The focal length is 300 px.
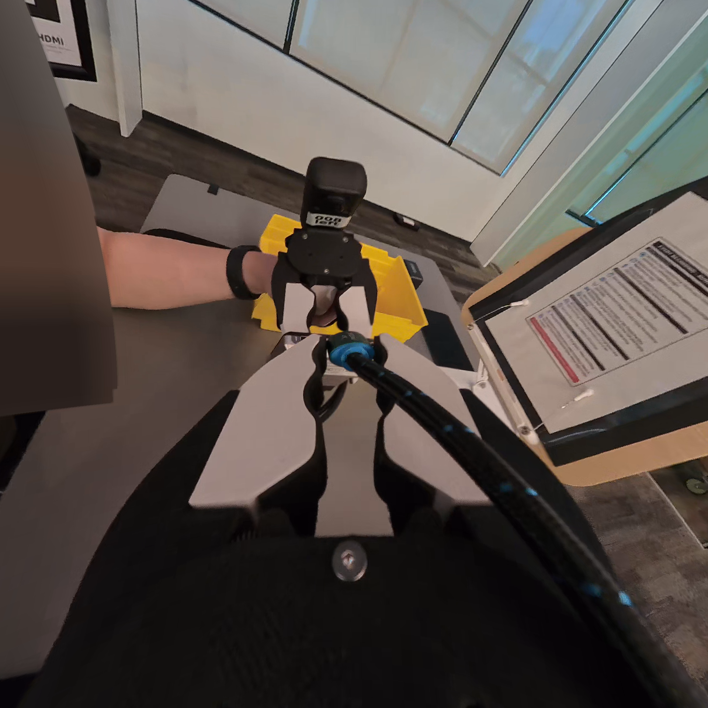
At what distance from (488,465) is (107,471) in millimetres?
382

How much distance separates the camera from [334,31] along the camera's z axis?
6.944ft

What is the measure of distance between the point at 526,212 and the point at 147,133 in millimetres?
3349

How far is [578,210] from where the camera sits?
360.3 centimetres

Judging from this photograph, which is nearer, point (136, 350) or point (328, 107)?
point (136, 350)

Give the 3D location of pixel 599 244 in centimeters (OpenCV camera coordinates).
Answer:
(35.2, -15.7, 42.5)

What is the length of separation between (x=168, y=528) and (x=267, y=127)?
3085 millimetres

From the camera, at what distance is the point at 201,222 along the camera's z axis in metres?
0.607

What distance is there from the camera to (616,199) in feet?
11.705

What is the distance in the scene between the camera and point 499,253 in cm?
358.0

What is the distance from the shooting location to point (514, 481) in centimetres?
6.0

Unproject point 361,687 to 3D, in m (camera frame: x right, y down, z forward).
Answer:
(0.001, 0.043, 0.038)

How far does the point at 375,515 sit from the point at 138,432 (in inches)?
11.92

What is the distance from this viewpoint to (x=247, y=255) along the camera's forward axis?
36.4cm

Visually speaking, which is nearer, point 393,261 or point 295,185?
point 393,261

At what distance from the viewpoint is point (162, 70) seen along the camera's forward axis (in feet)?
6.763

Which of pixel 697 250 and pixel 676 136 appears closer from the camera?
pixel 697 250

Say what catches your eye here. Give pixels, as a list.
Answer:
- braided cable (460, 433)
